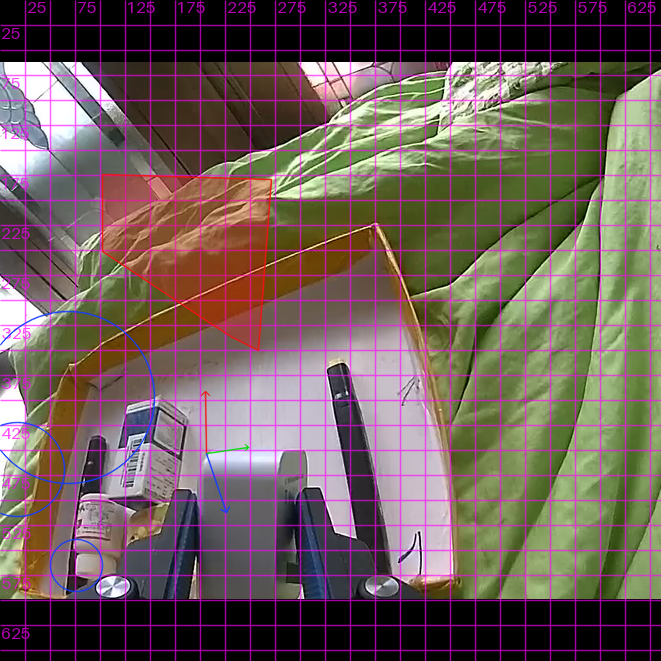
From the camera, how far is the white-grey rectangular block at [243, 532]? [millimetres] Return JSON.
{"result_mm": 100}
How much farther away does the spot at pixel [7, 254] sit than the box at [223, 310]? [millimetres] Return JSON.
{"result_mm": 827}
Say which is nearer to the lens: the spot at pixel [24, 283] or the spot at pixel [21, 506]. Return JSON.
{"result": "spot at pixel [21, 506]"}
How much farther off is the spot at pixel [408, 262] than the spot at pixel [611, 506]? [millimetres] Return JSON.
{"result_mm": 156}
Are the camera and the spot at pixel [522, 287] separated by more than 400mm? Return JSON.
{"result": false}
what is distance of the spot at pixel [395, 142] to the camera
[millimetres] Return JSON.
{"result_mm": 385}
